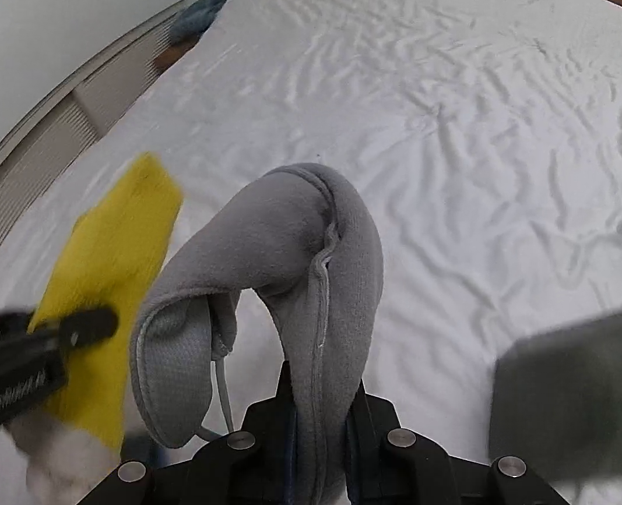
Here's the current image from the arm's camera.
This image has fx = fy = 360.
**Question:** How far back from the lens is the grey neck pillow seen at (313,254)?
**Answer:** 8.6 cm.

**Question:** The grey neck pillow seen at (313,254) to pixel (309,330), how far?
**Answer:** 1.8 cm.

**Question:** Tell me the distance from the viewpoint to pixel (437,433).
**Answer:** 17.6 cm.

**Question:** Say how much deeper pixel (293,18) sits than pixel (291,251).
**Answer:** 59.0 cm.

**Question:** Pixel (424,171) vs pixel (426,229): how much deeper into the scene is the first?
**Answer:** 4.0 cm.

